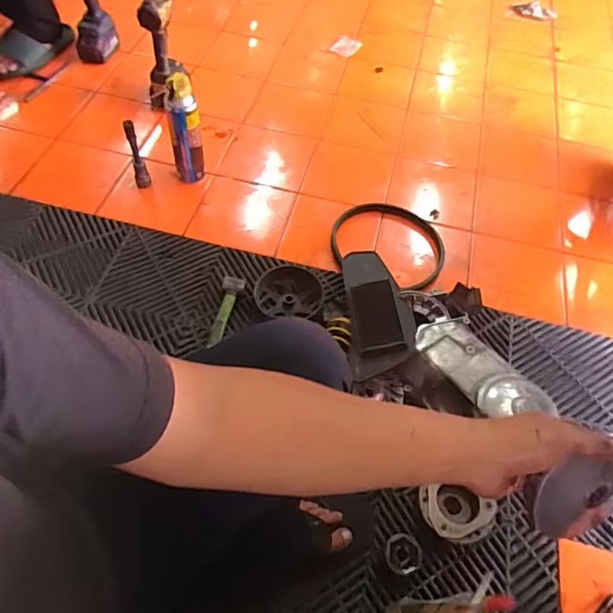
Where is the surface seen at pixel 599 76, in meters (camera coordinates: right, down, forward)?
(0.897, -0.704, 1.535)

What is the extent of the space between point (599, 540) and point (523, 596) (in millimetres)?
158

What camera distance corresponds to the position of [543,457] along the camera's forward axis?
394mm

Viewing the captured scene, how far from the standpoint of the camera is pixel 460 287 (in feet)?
3.108

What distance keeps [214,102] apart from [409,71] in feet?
1.914

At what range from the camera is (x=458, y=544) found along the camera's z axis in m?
0.759

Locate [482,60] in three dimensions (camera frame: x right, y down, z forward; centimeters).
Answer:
(52.9, -73.8, 150.1)

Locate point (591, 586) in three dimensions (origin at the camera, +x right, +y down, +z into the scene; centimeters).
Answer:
(41.7, 41.0, 73.3)

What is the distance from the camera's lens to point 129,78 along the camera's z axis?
1.380 meters

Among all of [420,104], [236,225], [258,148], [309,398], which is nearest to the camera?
[309,398]

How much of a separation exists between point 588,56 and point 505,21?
29.1cm

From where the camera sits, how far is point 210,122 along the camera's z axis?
128.0 centimetres

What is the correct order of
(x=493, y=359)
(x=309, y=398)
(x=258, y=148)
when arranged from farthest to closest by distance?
(x=258, y=148) → (x=493, y=359) → (x=309, y=398)

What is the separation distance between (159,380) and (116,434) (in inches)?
1.58

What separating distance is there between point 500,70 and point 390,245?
79.1cm

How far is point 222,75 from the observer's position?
140.5cm

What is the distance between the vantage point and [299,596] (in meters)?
0.700

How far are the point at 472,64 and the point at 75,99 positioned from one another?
1151 mm

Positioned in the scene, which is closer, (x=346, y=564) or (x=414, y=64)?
(x=346, y=564)

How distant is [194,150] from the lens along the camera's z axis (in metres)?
1.099

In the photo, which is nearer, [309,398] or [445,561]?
[309,398]

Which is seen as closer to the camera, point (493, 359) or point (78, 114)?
point (493, 359)

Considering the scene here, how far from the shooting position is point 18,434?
268mm
